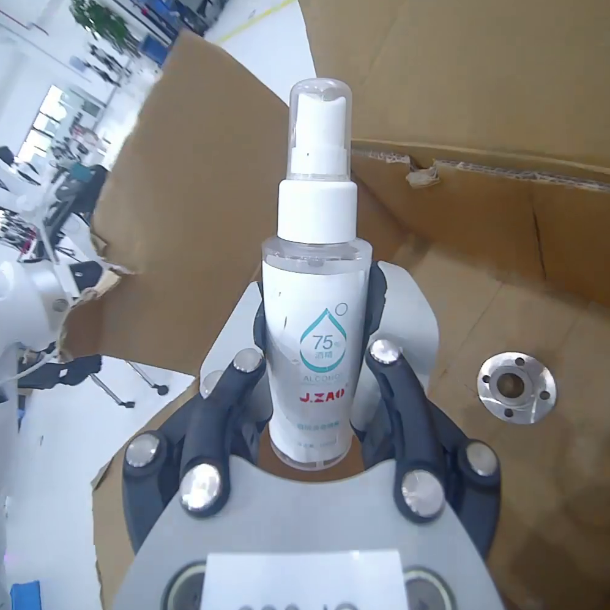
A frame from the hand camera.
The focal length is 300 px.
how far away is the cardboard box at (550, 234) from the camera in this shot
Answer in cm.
approx. 16.4 centimetres
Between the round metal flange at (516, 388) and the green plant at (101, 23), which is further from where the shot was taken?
the green plant
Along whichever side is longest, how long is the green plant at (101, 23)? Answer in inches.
approx. 42.2 inches
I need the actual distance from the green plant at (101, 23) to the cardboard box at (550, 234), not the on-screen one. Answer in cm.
approx. 633.1 centimetres
